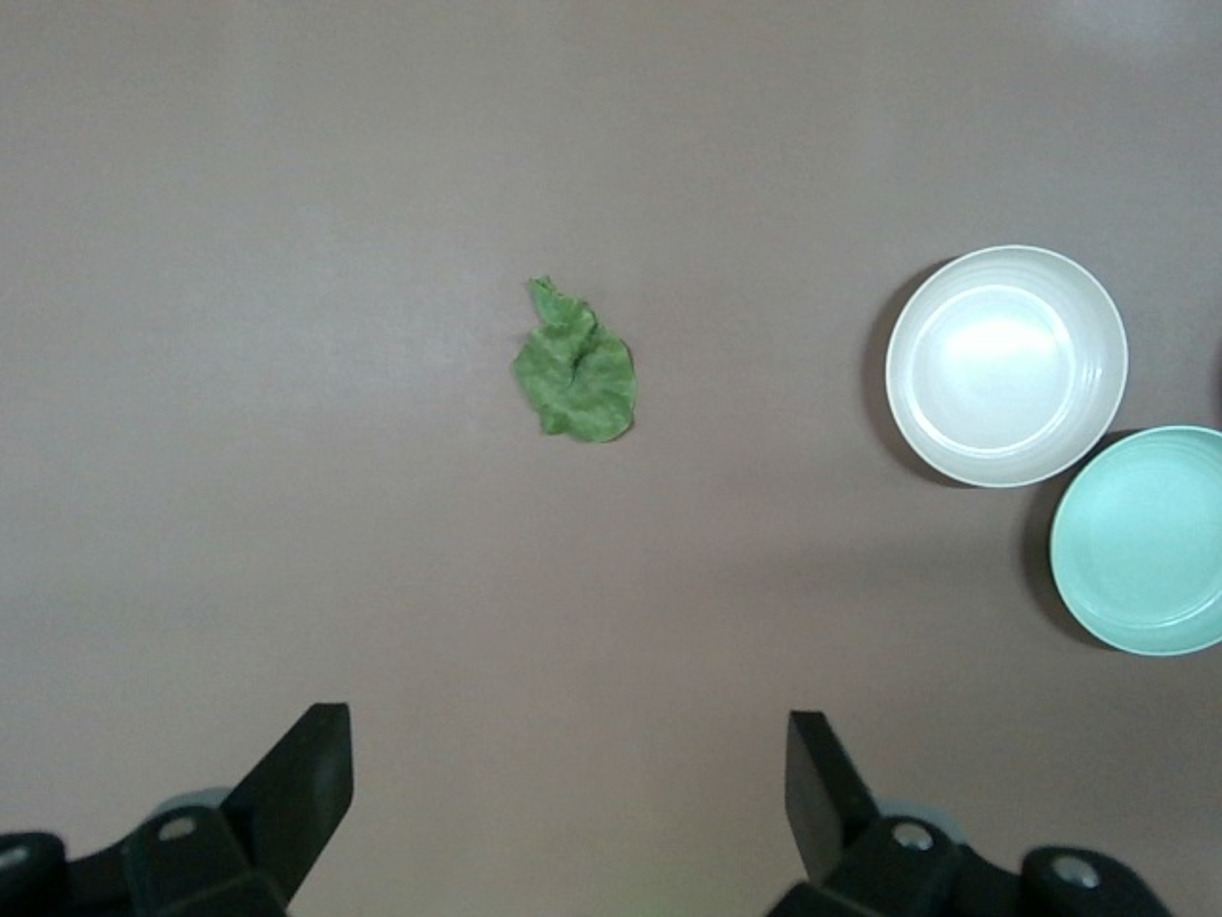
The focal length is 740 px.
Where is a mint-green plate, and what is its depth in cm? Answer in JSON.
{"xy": [1135, 549], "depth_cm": 63.9}
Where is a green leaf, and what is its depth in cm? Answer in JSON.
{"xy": [575, 371], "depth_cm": 62.8}
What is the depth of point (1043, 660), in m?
0.659
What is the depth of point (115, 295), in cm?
63.6
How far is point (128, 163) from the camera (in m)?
0.624
